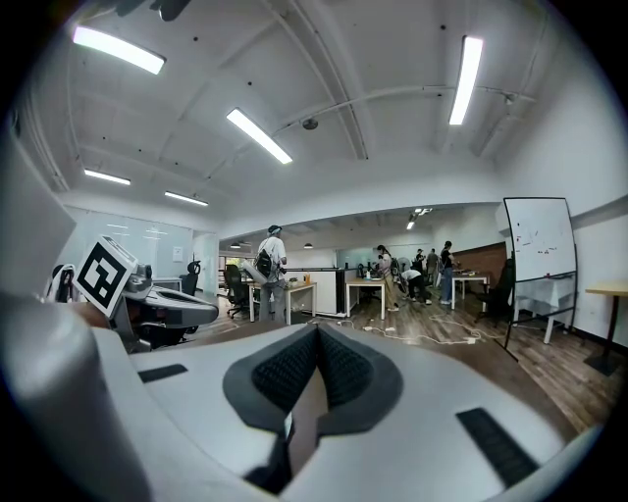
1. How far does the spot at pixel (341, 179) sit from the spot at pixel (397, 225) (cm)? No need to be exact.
326
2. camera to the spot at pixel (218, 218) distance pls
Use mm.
4835
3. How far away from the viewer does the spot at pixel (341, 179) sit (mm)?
3056
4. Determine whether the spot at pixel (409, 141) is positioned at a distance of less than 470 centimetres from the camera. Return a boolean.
true
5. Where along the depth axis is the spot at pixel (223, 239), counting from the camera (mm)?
4942
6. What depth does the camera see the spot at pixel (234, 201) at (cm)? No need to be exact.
477
